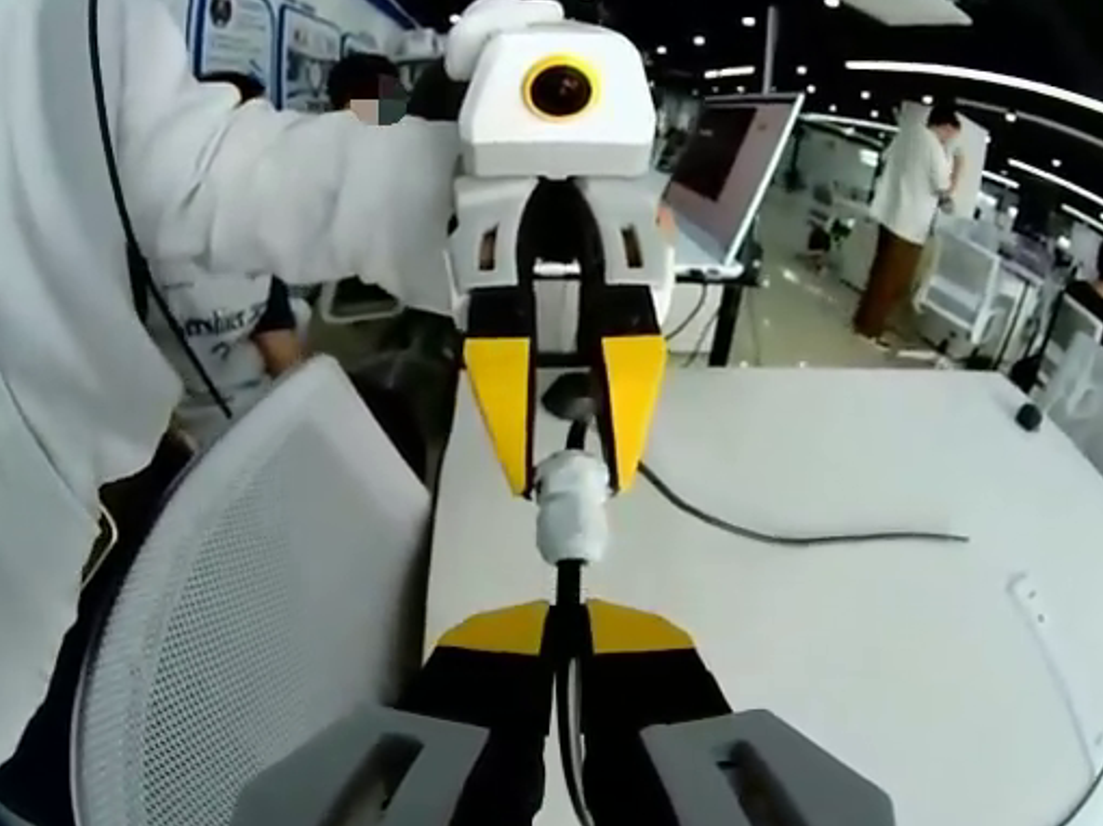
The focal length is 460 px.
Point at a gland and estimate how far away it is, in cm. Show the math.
Location: (569, 504)
Endpoints: (539, 508), (606, 508)
Apparent size = 606 - 539 = 67 px
True size ≈ 1.9 cm
Depth = focal length * true size / apparent size = 460 * 1.9 / 67 = 13.0 cm
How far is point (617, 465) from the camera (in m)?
0.150
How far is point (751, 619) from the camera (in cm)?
29.2
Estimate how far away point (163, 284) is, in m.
0.575
